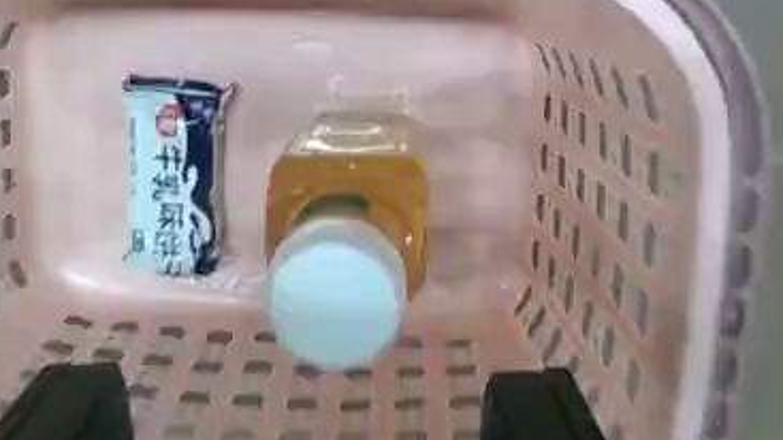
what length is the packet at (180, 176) It measures roughly 8.9 cm.
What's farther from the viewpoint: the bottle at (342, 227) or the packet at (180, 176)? The packet is the more distant one.
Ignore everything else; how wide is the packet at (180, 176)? I'd say 4.0 cm.
